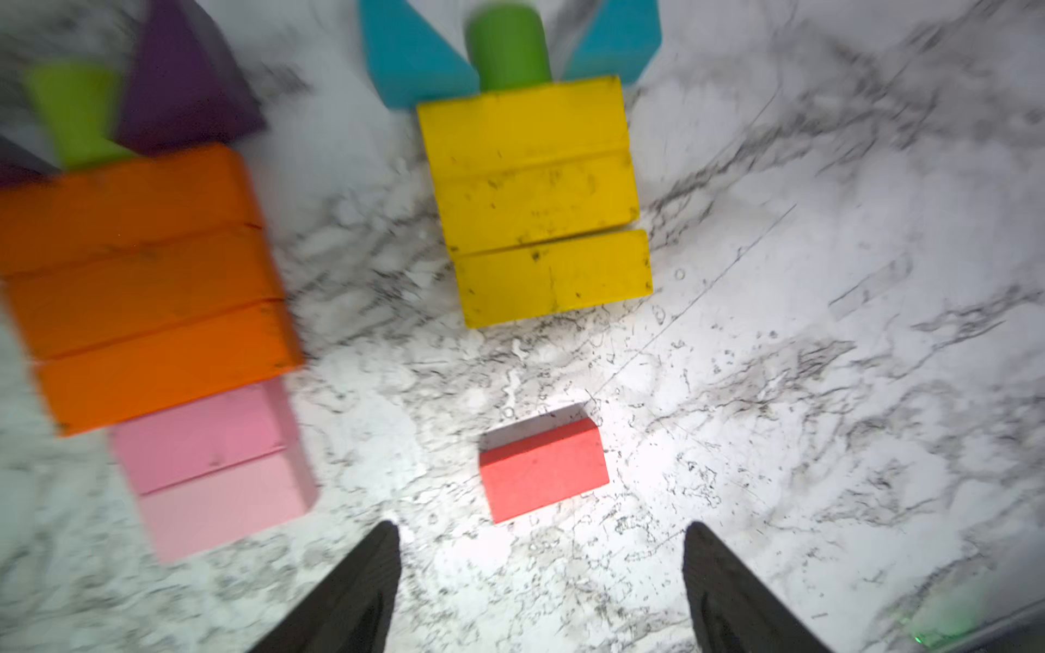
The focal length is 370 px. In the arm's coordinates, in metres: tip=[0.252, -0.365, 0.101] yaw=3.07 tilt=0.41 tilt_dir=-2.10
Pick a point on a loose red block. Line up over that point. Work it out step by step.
Loose red block: at (542, 468)
Where the gripper would land: (499, 423)
Gap right in the picture ≈ 0.019 m
Gap up in the picture ≈ -0.019 m
Picture right, in the arm's axes = (cos(yaw), sin(yaw)) = (cos(3.07), sin(3.07)) = (-0.997, 0.072)
Picture up, in the arm's axes = (-sin(yaw), cos(yaw)) = (-0.072, -0.997)
Move = gap right × picture right + gap up × picture up = 0.019 × (-0.997, 0.072) + (-0.019) × (-0.072, -0.997) = (-0.018, 0.020) m
Target = tip + move = (0.252, -0.365) + (-0.018, 0.020) = (0.234, -0.345) m
Distance to move = √((-0.018)² + 0.020²) = 0.027 m
Lined up already (within 0.02 m)? 0.027 ≥ 0.02, so no
